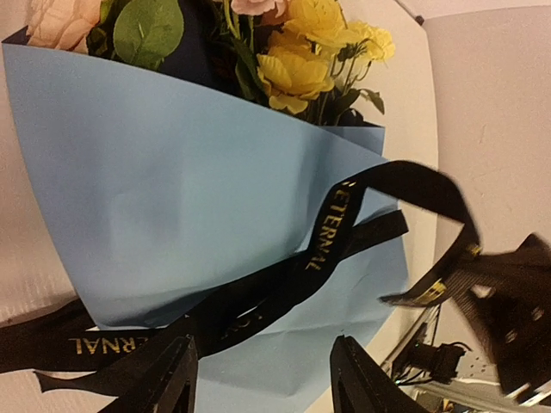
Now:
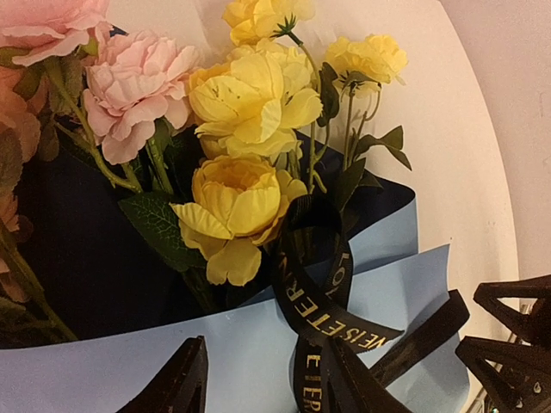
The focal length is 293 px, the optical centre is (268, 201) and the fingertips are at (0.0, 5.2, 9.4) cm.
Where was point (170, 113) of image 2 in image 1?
[280, 4]
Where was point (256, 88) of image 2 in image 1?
[334, 13]
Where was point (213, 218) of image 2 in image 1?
[285, 70]
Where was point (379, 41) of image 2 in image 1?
[382, 33]
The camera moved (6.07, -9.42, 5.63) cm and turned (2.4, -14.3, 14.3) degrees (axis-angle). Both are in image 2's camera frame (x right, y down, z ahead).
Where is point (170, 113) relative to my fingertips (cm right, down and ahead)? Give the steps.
In image 1: (280, 4)
Lens distortion: significant, but it mostly cancels in the depth
Corrected for the turn = (280, 4) rotated by (-2.4, 14.3, -14.3) degrees = (305, 12)
Shift in x = 305 - 170 = 135 px
Pixels from centre = 305 - 268 = 37 px
Depth = (focal length * move right - pixels from centre * move ahead) / shift = (293 * 6.07 - 37 * 5.63) / 135 = (1778.51 - 208.31) / 135 = 1570.2 / 135 = 11.6 cm
Right of the camera ~ -4.1 cm
Down from the camera ~ -3.7 cm
From the fingertips = (right, down, depth) - fingertips = (-4.1, -3.7, 11.6) - (0.0, 5.2, 9.4) = (-4.1, -8.9, 2.2) cm
Would the fingertips close on that exact spot? no
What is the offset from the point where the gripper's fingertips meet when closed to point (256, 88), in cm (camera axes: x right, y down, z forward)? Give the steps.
In image 1: (334, 13)
Lens distortion: significant, but it mostly cancels in the depth
Corrected for the turn = (334, 13) rotated by (-2.4, 14.3, -14.3) degrees = (362, -3)
Shift in x = 362 - 256 = 106 px
Pixels from centre = 362 - 268 = 94 px
Depth = (focal length * move right - pixels from centre * move ahead) / shift = (293 * 6.07 - 94 * 5.63) / 106 = (1778.51 - 529.22) / 106 = 1249.29 / 106 = 11.8 cm
Right of the camera ~ -0.5 cm
Down from the camera ~ -4.8 cm
From the fingertips = (right, down, depth) - fingertips = (-0.5, -4.8, 11.8) - (0.0, 5.2, 9.4) = (-0.5, -10.0, 2.4) cm
Would the fingertips close on that exact spot? no
